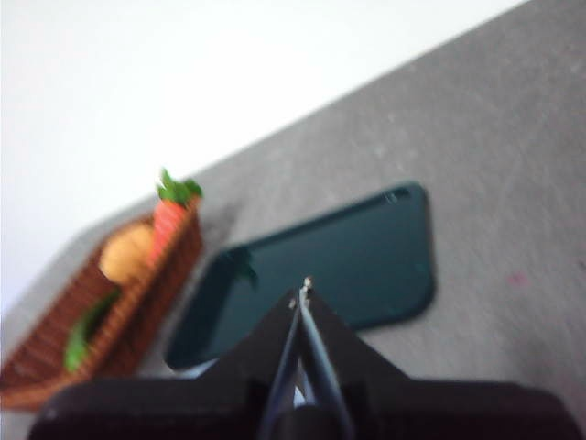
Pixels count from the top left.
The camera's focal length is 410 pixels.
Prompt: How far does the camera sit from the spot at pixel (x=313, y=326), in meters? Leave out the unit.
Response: 0.101

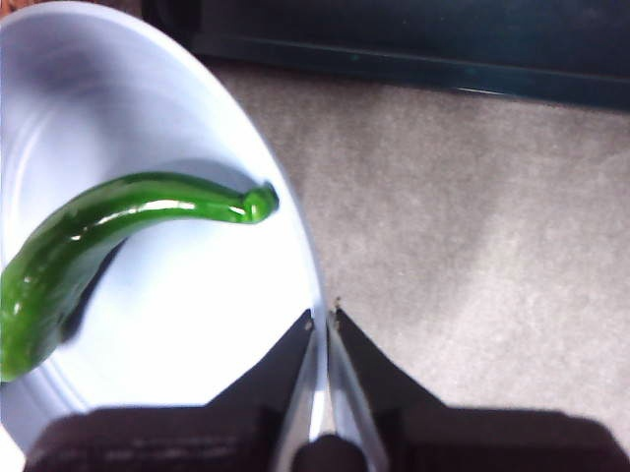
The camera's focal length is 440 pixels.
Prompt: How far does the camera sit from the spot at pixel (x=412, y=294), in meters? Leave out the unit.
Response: 0.202

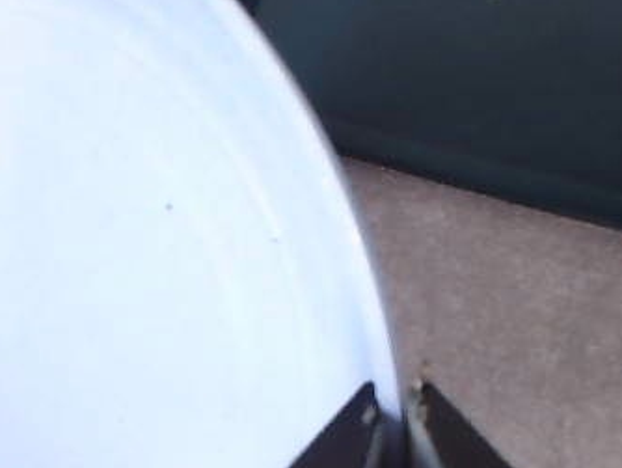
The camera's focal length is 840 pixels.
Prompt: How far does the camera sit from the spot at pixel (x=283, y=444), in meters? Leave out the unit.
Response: 0.153

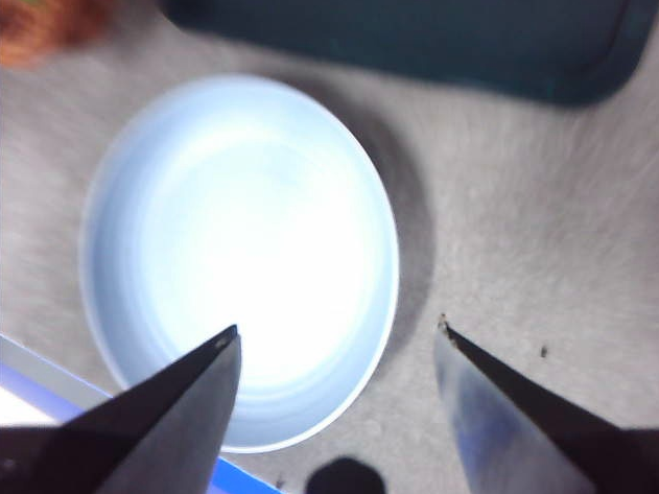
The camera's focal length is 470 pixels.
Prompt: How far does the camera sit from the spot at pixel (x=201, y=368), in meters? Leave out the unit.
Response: 0.101

